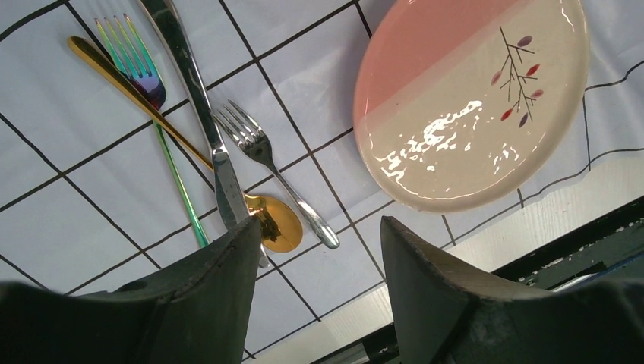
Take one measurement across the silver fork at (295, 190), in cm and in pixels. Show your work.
Physical size ≈ 15.9 cm
Opposite edges: (222, 105), (339, 242)
Size in the image = √((339 - 222)² + (242 - 105)²) = 180 px
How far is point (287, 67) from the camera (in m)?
0.235
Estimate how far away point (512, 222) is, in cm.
35.0
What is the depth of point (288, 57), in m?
0.233
